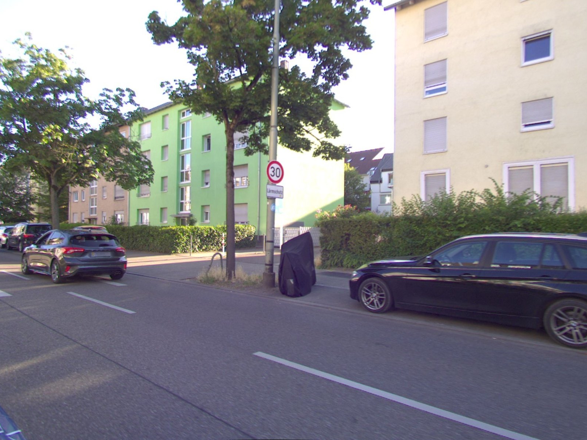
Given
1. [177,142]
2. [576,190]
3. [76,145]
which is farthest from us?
[177,142]

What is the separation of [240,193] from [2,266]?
598 inches

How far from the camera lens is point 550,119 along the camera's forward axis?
15251 mm

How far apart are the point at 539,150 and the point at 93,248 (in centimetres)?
1647

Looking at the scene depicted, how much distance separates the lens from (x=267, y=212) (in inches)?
952

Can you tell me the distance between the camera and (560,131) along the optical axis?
48.7ft

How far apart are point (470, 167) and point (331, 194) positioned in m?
14.2

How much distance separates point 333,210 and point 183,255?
15357 mm

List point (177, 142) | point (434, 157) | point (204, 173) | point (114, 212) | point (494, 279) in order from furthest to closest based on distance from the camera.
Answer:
point (114, 212), point (177, 142), point (204, 173), point (434, 157), point (494, 279)

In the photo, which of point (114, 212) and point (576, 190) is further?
point (114, 212)

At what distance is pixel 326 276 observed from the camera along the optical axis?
1069cm

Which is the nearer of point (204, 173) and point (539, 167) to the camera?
point (539, 167)

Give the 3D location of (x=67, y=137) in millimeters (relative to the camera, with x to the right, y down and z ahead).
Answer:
(-11029, -3911, 17257)

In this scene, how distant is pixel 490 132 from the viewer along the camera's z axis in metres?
16.4

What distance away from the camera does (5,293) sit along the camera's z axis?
7294 millimetres

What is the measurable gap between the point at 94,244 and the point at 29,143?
44.5 ft

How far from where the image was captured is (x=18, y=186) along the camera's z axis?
49.8 meters

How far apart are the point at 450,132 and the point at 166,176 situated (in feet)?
78.4

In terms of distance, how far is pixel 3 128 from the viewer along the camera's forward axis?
18.2m

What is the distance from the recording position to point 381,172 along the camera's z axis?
56.4 meters

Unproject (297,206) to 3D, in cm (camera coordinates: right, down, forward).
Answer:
(26, -93, 2671)

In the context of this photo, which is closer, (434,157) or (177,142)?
(434,157)

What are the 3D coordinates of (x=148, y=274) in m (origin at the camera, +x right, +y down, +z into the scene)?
(-4.24, 1.53, 10.43)
